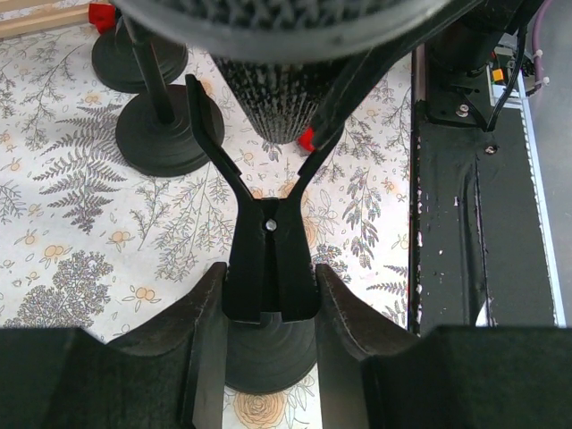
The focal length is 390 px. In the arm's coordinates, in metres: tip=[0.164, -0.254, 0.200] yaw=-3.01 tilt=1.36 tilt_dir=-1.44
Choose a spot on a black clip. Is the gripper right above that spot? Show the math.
Black clip: at (270, 283)
Where the gripper would land: (276, 267)
Error right in the image: about -0.002 m
Error up in the image: about -0.012 m
Image right, in the arm's axes = (cos(yaw), sin(yaw)) = (cos(-3.01), sin(-3.01)) = (-0.991, -0.131)
Image up, in the arm's axes = (-sin(yaw), cos(yaw)) = (0.131, -0.991)
Move = error right * image right + error up * image up = -0.002 * (-0.991, -0.131) + (-0.012) * (0.131, -0.991) = (0.000, 0.012) m
New position = tip + move = (0.164, -0.254) + (0.000, 0.012) = (0.164, -0.242) m
Length of the move = sqrt(0.000^2 + 0.012^2) = 0.012 m
Lined up (within 0.02 m)? 0.012 < 0.02, so yes
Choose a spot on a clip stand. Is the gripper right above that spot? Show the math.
Clip stand: at (157, 143)
Where the gripper would land: (276, 267)
Error right in the image: about -0.118 m
Error up in the image: about 0.190 m
Image right, in the arm's axes = (cos(yaw), sin(yaw)) = (cos(-3.01), sin(-3.01)) = (-0.991, -0.131)
Image up, in the arm's axes = (-sin(yaw), cos(yaw)) = (0.131, -0.991)
Move = error right * image right + error up * image up = -0.118 * (-0.991, -0.131) + 0.190 * (0.131, -0.991) = (0.142, -0.173) m
New position = tip + move = (0.164, -0.254) + (0.142, -0.173) = (0.306, -0.427) m
Length of the move = sqrt(0.142^2 + (-0.173)^2) = 0.224 m
Lined up (within 0.02 m)? 0.224 >= 0.02, so no
